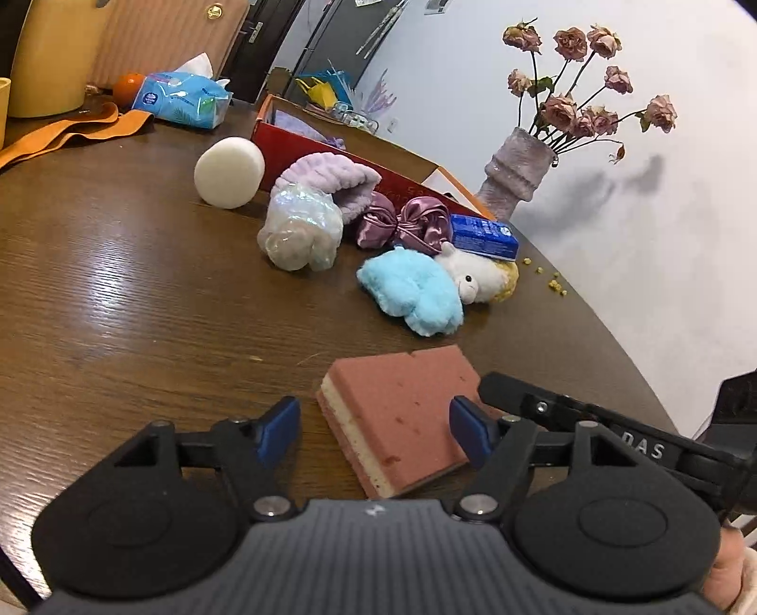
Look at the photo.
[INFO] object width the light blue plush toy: 8.9 centimeters.
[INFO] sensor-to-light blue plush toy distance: 27.1 centimeters.
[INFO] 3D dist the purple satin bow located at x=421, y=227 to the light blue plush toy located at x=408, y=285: 12.7 centimeters.
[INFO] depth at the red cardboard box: 36.7 centimeters.
